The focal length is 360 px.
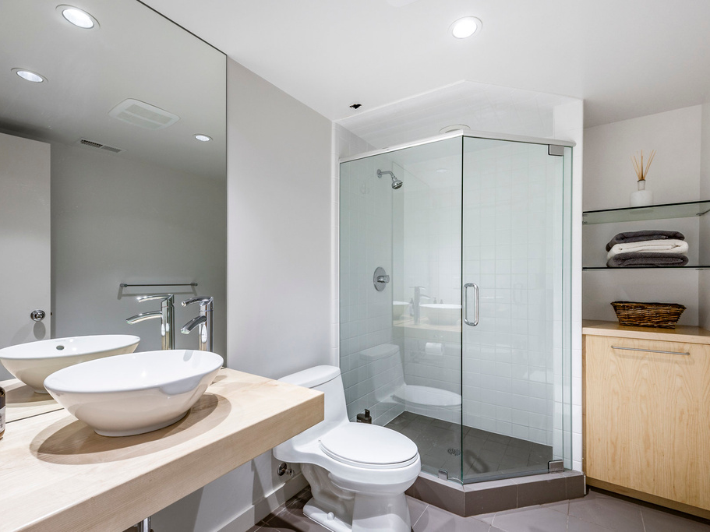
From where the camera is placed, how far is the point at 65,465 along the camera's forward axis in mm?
802

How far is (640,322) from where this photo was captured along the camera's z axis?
2036 mm

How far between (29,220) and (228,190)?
73cm

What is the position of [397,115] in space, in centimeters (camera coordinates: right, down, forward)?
(27, -96, 231)

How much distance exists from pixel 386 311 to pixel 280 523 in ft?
4.14

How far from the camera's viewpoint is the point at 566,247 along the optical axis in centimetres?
208

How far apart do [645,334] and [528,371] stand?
621mm

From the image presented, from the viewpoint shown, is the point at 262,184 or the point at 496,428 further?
the point at 496,428

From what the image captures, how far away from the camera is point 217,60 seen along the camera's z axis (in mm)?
1658

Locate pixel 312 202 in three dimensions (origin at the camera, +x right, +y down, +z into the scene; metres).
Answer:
(-0.26, -0.38, 2.21)

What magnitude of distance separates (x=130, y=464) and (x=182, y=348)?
2.82 ft

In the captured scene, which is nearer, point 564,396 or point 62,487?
point 62,487

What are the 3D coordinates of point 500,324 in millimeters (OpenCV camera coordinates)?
(848, 339, 2103)

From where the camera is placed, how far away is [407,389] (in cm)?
222

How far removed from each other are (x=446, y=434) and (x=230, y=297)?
137 centimetres

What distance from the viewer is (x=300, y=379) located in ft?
6.13

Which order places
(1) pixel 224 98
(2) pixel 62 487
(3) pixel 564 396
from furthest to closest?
(3) pixel 564 396 > (1) pixel 224 98 > (2) pixel 62 487

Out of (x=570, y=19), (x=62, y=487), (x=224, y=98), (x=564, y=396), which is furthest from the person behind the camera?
(x=564, y=396)

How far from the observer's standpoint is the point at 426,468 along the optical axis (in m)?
2.01

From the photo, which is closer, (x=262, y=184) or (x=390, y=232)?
(x=262, y=184)

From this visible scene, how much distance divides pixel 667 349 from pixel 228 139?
2.40 metres

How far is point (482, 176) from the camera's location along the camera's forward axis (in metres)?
2.02

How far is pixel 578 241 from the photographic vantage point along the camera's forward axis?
6.73 feet
